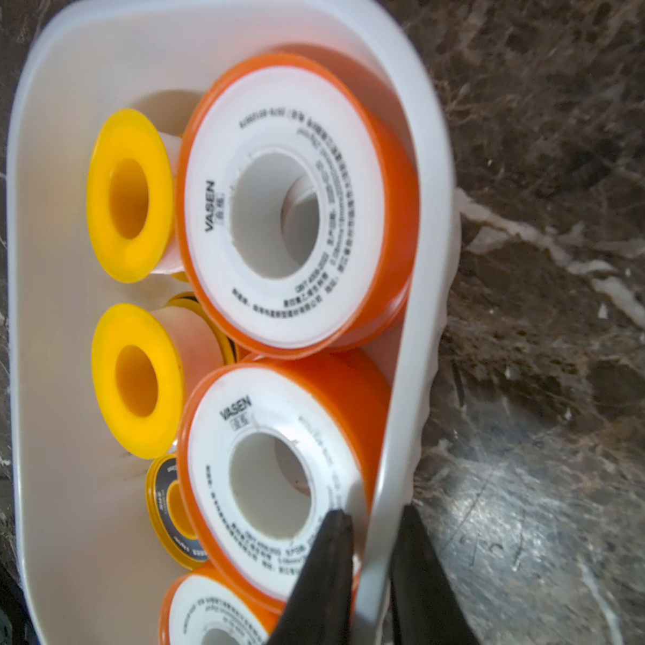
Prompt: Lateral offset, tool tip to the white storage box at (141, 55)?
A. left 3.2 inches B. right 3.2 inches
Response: A. left 3.2 inches

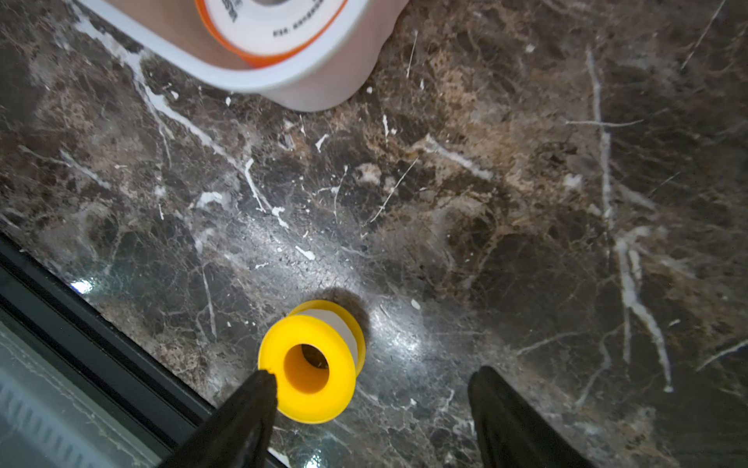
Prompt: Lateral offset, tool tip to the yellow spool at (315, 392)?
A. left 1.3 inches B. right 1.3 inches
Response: A. left 1.3 inches

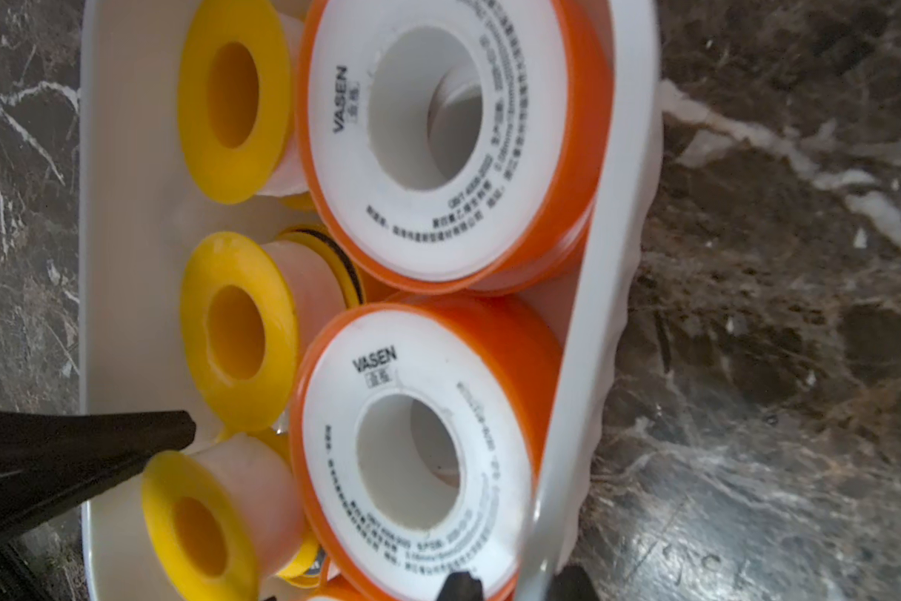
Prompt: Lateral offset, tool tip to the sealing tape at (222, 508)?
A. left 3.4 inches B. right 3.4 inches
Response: A. left 3.4 inches

